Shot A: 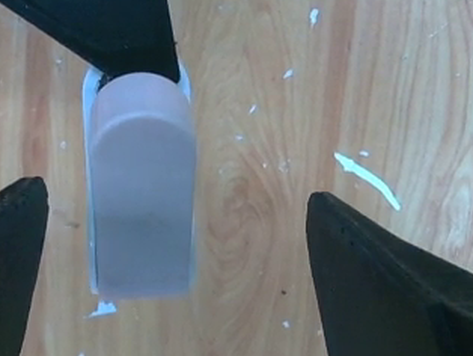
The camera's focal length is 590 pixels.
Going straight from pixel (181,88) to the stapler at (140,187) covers 29 mm.
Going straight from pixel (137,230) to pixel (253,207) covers 141 mm.
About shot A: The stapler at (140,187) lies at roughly 120 mm from the camera.
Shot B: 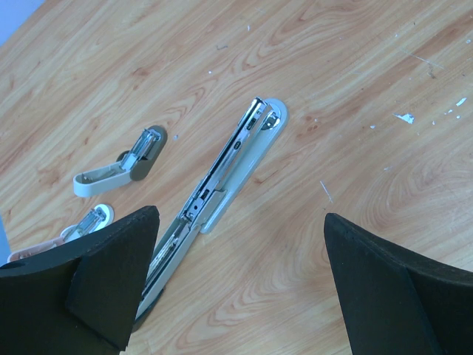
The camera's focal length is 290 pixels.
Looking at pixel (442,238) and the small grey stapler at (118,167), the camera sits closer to pixel (442,238).
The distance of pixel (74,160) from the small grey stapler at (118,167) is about 106 mm.
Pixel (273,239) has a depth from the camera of 273 mm.
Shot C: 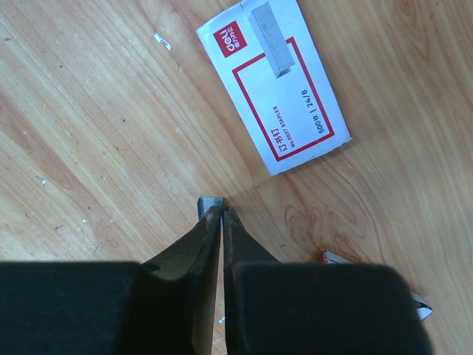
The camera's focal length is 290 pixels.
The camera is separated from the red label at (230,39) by 110 mm.
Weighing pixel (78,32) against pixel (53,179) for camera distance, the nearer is pixel (78,32).
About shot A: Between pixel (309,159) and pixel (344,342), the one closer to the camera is pixel (344,342).
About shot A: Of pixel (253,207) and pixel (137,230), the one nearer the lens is pixel (137,230).
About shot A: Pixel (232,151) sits 262 mm from the camera.
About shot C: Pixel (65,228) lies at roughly 163 mm from the camera.
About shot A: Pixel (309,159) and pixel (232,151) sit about 33 mm from each other.
